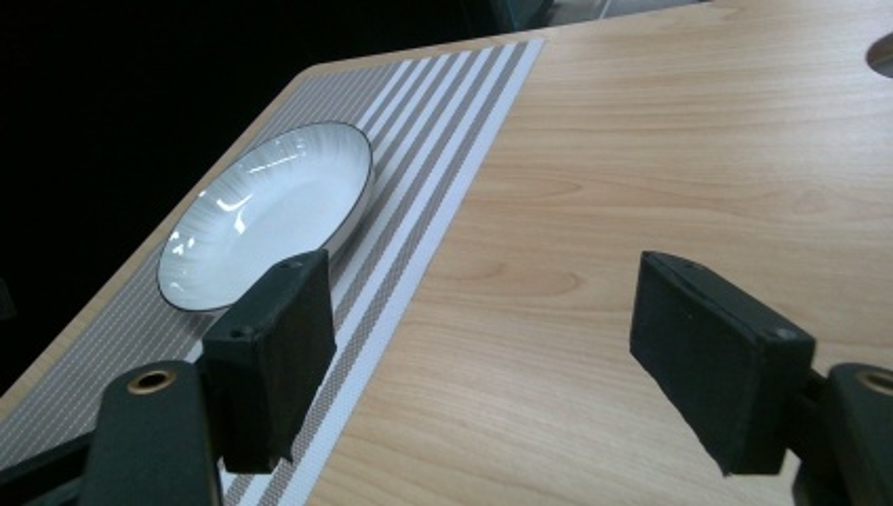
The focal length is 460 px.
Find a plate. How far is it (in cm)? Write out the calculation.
Location: (281, 207)
Endpoints: (158, 265), (371, 165)
Size in the image = √((371 - 158)² + (265 - 165)²) = 235 px
Real size ≈ 17.4 cm
Distance = focal length · real size / size in the image = 460 · 17.4 / 235 = 34.1 cm
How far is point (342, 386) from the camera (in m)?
0.24
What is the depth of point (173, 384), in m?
0.06
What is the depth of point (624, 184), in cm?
25.2
